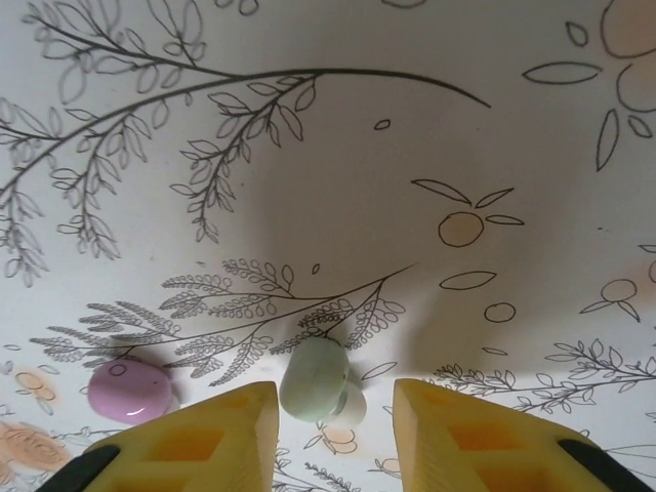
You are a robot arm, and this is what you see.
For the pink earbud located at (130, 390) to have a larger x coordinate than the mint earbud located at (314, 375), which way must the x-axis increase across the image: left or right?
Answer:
left
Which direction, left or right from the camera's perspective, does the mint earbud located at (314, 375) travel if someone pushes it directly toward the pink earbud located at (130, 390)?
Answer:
left
